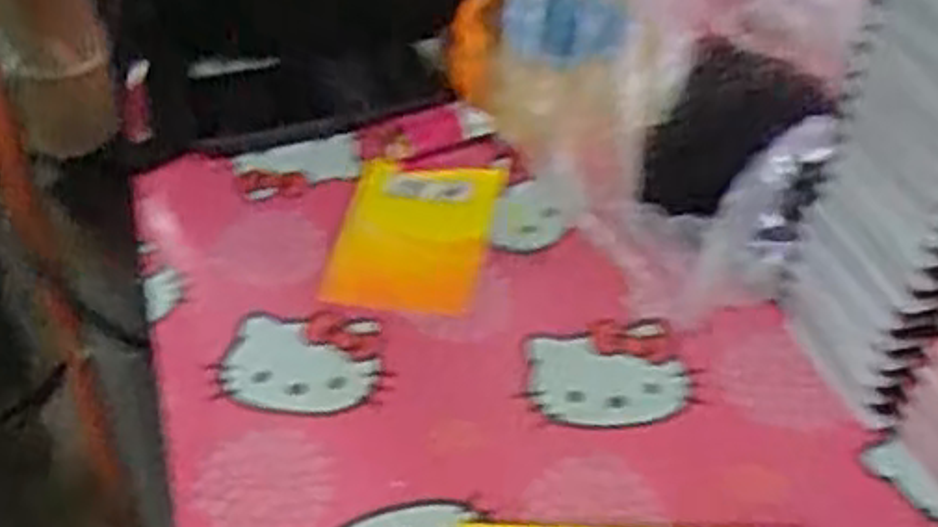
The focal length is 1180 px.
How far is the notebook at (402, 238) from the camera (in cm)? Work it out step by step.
Opposite edges: (319, 298), (507, 170)
Physical span ≈ 13.0 cm
Span in the image = sqrt((507 - 319)^2 + (298 - 170)^2) = 227 px
Distance = focal length * physical span / span in the image = 1180 * 13.0 / 227 = 67.6 cm
